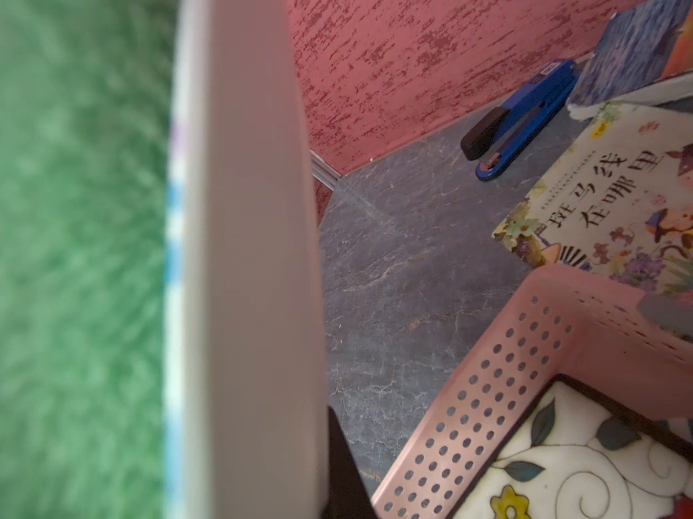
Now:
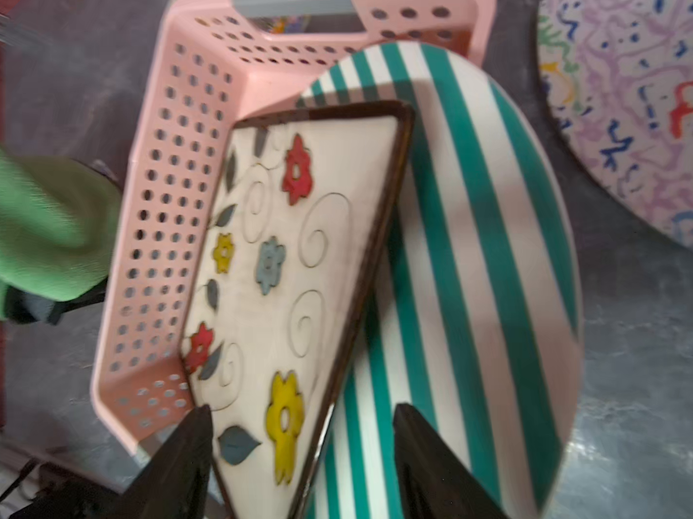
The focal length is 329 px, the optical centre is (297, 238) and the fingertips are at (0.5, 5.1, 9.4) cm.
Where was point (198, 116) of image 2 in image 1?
[525, 356]
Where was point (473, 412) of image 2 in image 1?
out of view
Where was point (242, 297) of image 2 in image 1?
out of view
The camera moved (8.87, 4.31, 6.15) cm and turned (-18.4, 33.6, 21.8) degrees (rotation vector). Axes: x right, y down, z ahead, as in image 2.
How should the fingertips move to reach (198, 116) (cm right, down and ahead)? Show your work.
Match in image 1: (525, 356)
Lens distortion: small
Corrected for the turn = (525, 356) rotated by (18.4, -33.6, -21.8) degrees = (306, 194)
Disparity in x = 306 - 198 = 108 px
Pixels from centre = 306 - 297 = 9 px
Depth = (focal length * move right - pixels from centre * move ahead) / disparity = (329 * 8.87 - 9 * 6.15) / 108 = (2918.23 - 55.35) / 108 = 2862.88 / 108 = 26.5 cm
Right of the camera ~ -8.0 cm
Down from the camera ~ -9.2 cm
From the fingertips = (right, down, depth) - fingertips = (-8.0, -9.2, 26.5) - (0.5, 5.1, 9.4) = (-8.5, -14.3, 17.1) cm
Between the fingers? no
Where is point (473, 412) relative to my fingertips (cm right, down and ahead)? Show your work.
Match in image 1: out of view, so can't triangulate
Depth by eye ~ 10.2 cm
Right of the camera ~ 5.5 cm
Down from the camera ~ 5.0 cm
From the fingertips = (right, down, depth) - fingertips = (5.5, 5.0, 10.2) - (0.5, 5.1, 9.4) = (5.0, -0.1, 0.8) cm
Between the fingers? maybe
